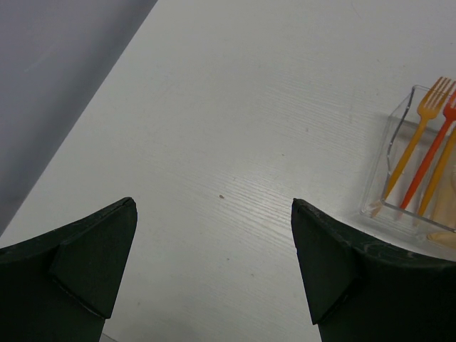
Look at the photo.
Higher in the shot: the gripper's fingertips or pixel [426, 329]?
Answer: The gripper's fingertips.
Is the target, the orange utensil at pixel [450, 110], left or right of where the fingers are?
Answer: Right.
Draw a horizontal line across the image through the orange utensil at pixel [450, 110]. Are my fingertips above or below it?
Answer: Below.
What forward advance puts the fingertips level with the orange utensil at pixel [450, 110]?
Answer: 17.9 centimetres.
